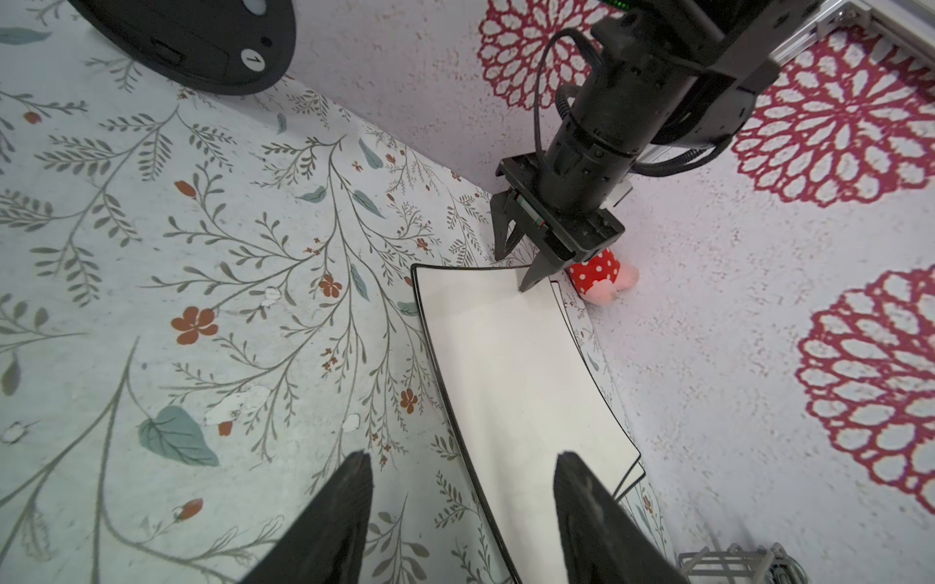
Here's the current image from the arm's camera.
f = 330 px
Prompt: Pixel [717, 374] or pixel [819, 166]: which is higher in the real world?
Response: It's pixel [819, 166].

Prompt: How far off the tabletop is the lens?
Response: The camera is at 19.4 cm.

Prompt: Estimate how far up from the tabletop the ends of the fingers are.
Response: The drop is 11.3 cm.

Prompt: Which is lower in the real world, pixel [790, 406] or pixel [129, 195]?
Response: It's pixel [129, 195].

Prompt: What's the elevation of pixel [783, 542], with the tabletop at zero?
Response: Its height is 8.9 cm.

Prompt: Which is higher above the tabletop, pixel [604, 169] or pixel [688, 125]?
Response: It's pixel [688, 125].

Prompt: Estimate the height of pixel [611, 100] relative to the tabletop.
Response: Its height is 18.3 cm.

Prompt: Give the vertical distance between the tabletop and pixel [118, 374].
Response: Its height is 0.0 cm.

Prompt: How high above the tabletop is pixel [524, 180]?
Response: Its height is 10.4 cm.

